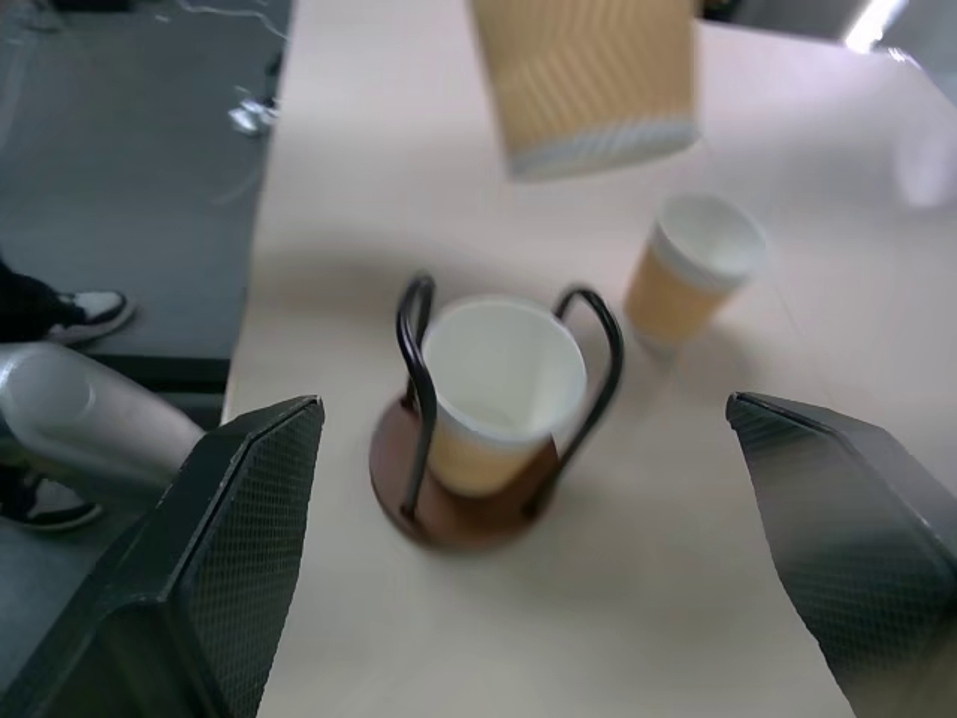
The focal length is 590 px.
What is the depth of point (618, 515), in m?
0.323
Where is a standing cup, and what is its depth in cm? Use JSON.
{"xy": [693, 275], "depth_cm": 34.6}
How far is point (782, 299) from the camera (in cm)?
45.2
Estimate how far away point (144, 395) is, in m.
0.528
